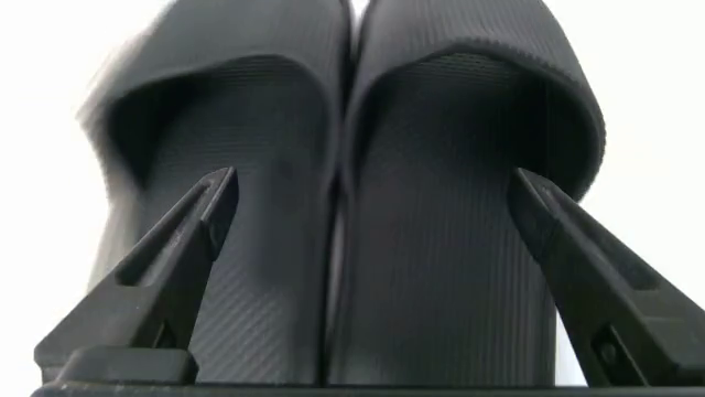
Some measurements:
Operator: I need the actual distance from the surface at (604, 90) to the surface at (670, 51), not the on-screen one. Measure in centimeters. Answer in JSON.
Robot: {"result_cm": 4.2}
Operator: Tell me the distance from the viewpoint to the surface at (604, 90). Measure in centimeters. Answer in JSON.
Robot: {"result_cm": 22.0}
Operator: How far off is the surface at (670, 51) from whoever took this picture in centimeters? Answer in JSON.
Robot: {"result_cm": 21.4}
